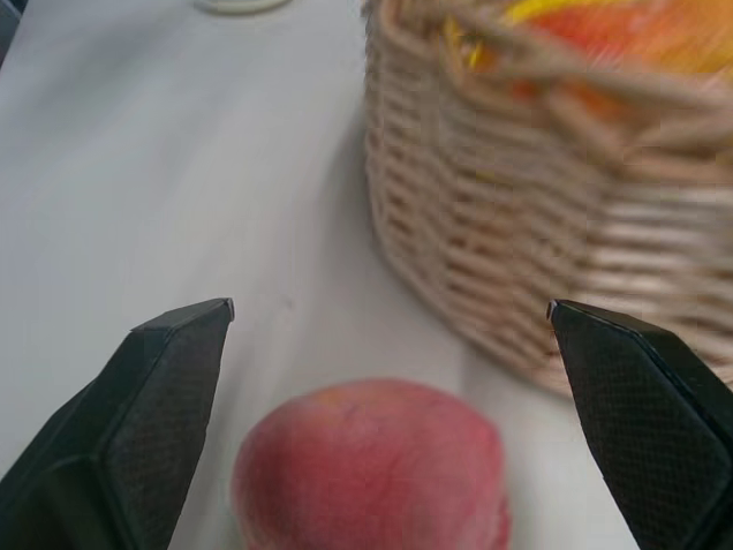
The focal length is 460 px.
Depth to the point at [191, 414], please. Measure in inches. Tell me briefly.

The camera depth at the point at [191, 414] is 3.0 in.

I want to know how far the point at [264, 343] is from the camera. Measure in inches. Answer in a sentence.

The point at [264, 343] has a depth from the camera of 7.1 in.

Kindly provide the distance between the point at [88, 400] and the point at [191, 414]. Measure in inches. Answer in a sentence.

The vector from the point at [88, 400] to the point at [191, 414] has a length of 0.8 in.

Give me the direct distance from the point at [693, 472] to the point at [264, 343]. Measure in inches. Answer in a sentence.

Measured in 3D, the distance from the point at [693, 472] to the point at [264, 343] is 5.8 in.

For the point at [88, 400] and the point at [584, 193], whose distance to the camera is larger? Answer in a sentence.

Between the point at [88, 400] and the point at [584, 193], the one lying at greater depth is the point at [584, 193].

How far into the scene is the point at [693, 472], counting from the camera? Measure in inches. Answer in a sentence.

Along the camera's viewing axis, the point at [693, 472] is 2.4 in out.

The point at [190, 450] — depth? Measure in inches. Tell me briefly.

The point at [190, 450] sits 3.0 in from the camera.

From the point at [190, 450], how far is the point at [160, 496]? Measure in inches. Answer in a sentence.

The Euclidean distance from the point at [190, 450] to the point at [160, 496] measures 0.5 in.

